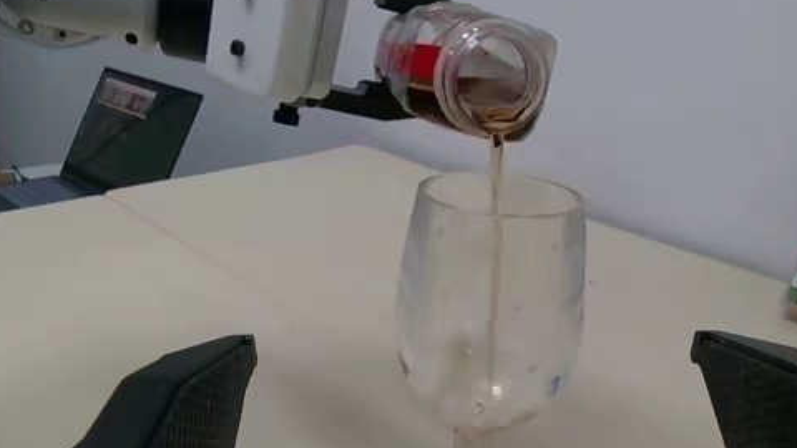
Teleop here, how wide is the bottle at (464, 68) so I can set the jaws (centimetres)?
It's about 4.0 centimeters across.
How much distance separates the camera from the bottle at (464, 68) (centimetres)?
Maybe 21.9 centimeters.
